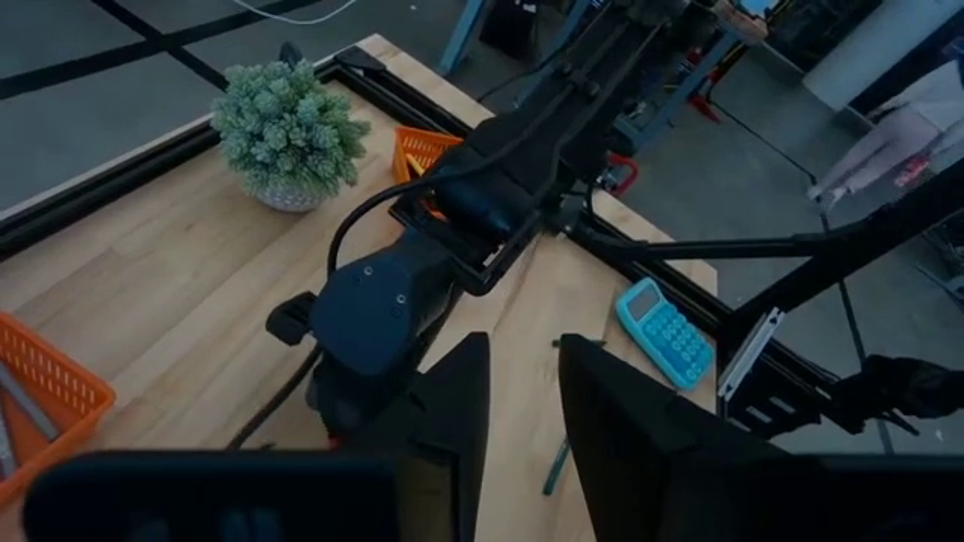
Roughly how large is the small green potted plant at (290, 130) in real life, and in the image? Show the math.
Actual size ≈ 14.0 cm
Endpoints: (252, 67), (330, 196)
Size in pixels = √((330 - 252)² + (196 - 67)²) = 151 px
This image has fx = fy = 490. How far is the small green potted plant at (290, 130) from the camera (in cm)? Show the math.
Depth = focal length × actual size / size in pixels = 490 × 14.0 / 151 = 45.4 cm
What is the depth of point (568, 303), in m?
0.678
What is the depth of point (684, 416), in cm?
6.7
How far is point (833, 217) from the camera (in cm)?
394.6
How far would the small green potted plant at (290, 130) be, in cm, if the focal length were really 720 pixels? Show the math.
Depth = focal length × actual size / size in pixels = 720 × 14.0 / 151 = 66.8 cm
